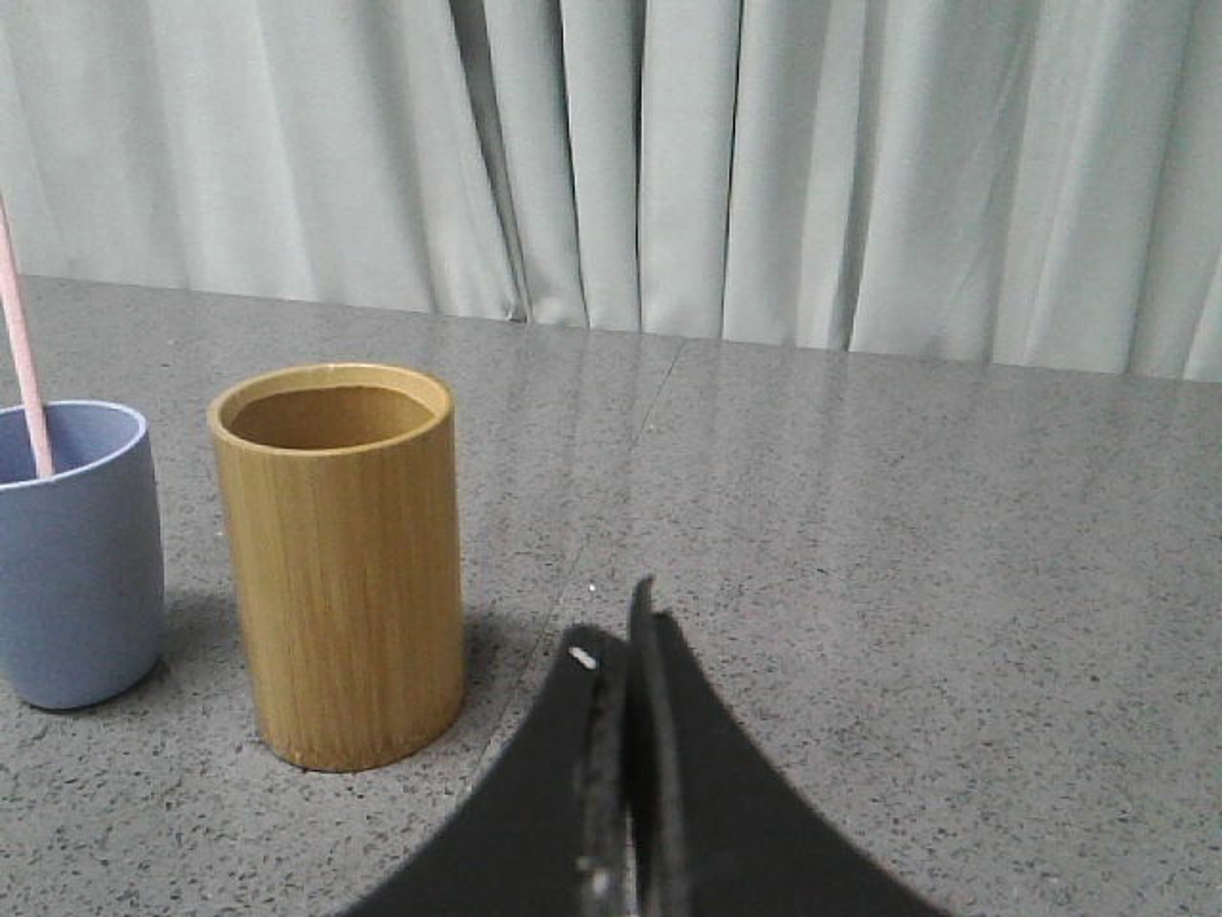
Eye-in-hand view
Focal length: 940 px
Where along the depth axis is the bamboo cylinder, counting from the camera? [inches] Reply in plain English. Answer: Estimated at 12.6 inches.
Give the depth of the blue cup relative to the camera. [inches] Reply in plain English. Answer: 13.7 inches from the camera.
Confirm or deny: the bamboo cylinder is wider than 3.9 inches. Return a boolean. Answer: false
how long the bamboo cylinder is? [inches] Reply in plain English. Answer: Roughly 5.9 inches.
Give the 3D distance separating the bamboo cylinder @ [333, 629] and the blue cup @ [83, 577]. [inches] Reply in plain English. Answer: 4.1 inches or so.
